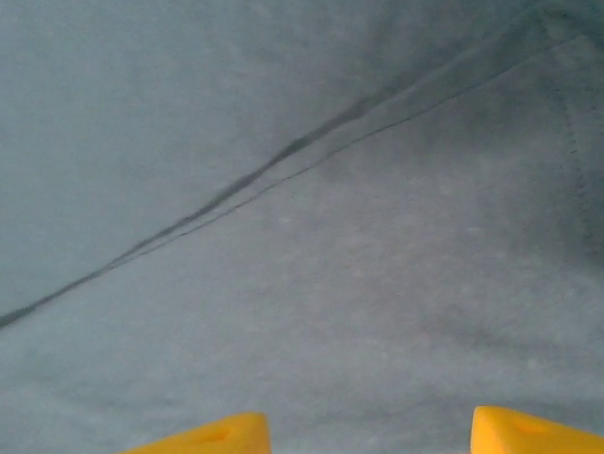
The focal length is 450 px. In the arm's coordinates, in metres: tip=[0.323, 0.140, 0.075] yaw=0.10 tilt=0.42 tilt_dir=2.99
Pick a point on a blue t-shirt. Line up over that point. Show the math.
Blue t-shirt: pixel (341, 216)
Going straight down, the gripper lands at: (442, 311)
Error right in the image ≈ -0.034 m
Error up in the image ≈ 0.031 m
Image right, in the arm's axes = (cos(yaw), sin(yaw)) = (cos(0.10), sin(0.10)) = (0.995, 0.100)
Image up, in the arm's axes = (-sin(yaw), cos(yaw)) = (-0.100, 0.995)
Move = error right × image right + error up × image up = -0.034 × (0.995, 0.100) + 0.031 × (-0.100, 0.995) = (-0.037, 0.027) m
New position = tip + move = (0.323, 0.140) + (-0.037, 0.027) = (0.286, 0.167) m
Distance to move = √((-0.037)² + 0.027²) = 0.046 m
Lined up before moving (within 0.02 m)? 0.046 ≥ 0.02, so no
